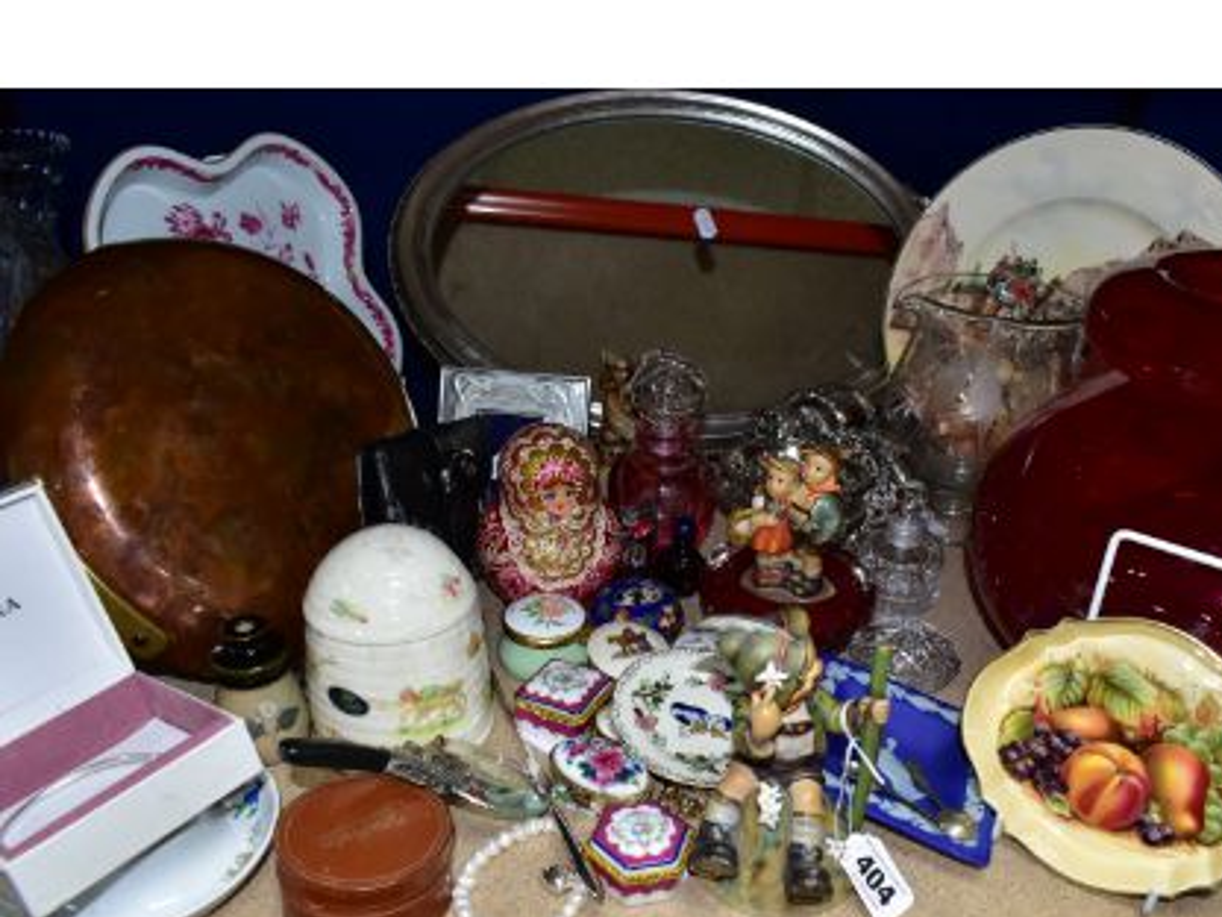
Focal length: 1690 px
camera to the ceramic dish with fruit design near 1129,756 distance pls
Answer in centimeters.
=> 77.7 centimeters
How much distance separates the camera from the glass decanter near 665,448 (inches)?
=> 38.0 inches
